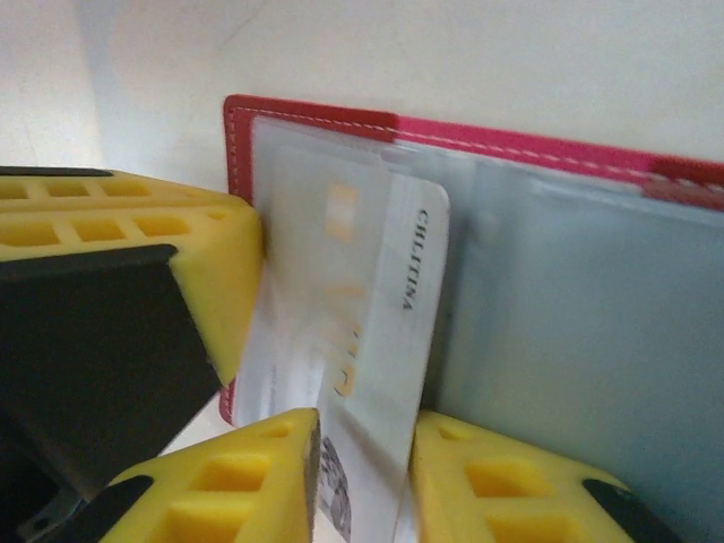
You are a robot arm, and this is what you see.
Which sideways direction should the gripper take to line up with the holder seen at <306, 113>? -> left
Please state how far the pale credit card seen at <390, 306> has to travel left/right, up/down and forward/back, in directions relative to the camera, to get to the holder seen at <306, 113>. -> left: 1.8 centimetres / up: 4.3 centimetres / forward: 1.8 centimetres
